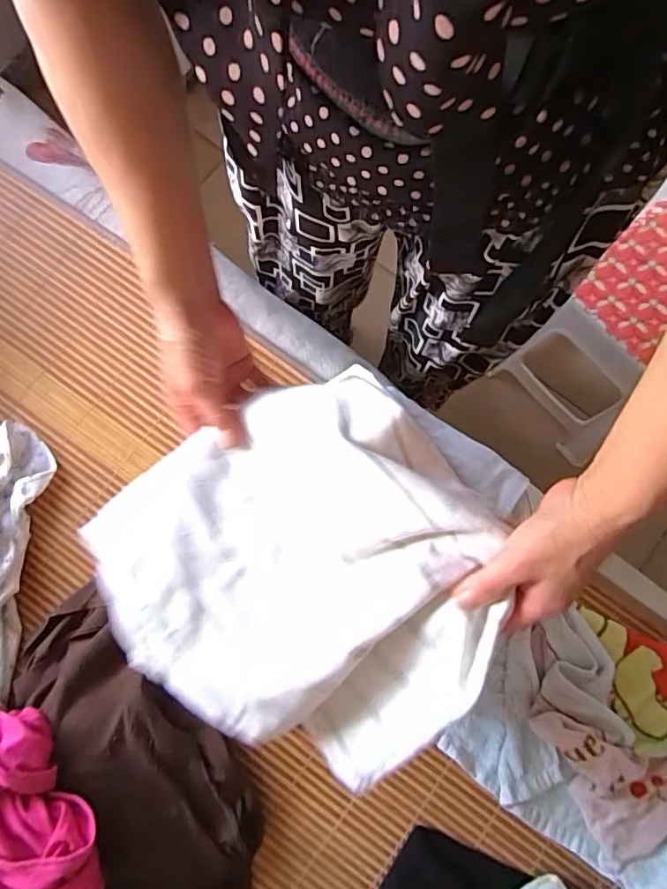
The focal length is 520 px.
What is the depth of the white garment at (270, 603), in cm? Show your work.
Edge pixels: (180, 443), (433, 741)
Real size ≈ 28.3 cm
Size in pixels = √((433 − 180)² + (741 − 443)²) = 391 px
Distance from the camera = focal length × real size ÷ size in pixels = 520 × 28.3 ÷ 391 = 37.6 cm
